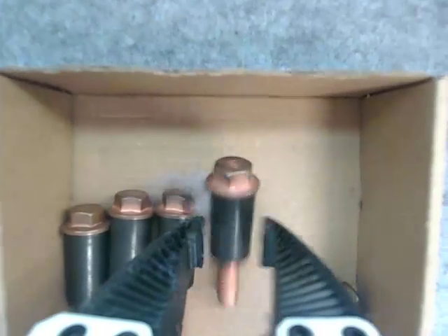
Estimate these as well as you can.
Where should a text box go to avoid covering the short copper tip visible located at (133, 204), right or left?
Answer:
Right
If the photo were mistakenly rotated 180 degrees and then flipped left-to-right, which side of centre would the cardboard box located at (344, 148) be on, right or left?
Answer:
Right
With the gripper at the image centre, which of its sides is more likely to bump the short copper tip visible, left or right?
Answer:
Left
